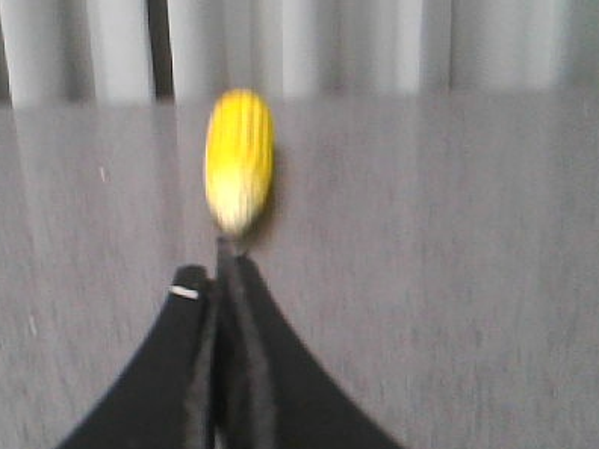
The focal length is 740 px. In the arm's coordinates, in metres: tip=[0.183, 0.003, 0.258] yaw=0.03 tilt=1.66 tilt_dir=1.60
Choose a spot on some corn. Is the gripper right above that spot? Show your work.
Corn: pixel (238, 156)
Spot straight below the gripper: below the picture
Offset right in the picture ≈ 0.006 m
Offset up in the picture ≈ 0.361 m
Picture right, in the arm's axes = (cos(yaw), sin(yaw)) = (cos(0.03), sin(0.03)) = (1.000, 0.030)
Picture up, in the arm's axes = (-sin(yaw), cos(yaw)) = (-0.030, 1.000)
Move = offset right × picture right + offset up × picture up = 0.006 × (1.000, 0.030) + 0.361 × (-0.030, 1.000) = (-0.005, 0.361) m
New position = tip + move = (0.183, 0.003) + (-0.005, 0.361) = (0.178, 0.364) m
Distance to move = √((-0.005)² + 0.361²) = 0.361 m
Lined up (within 0.02 m)? 0.361 ≥ 0.02, so no
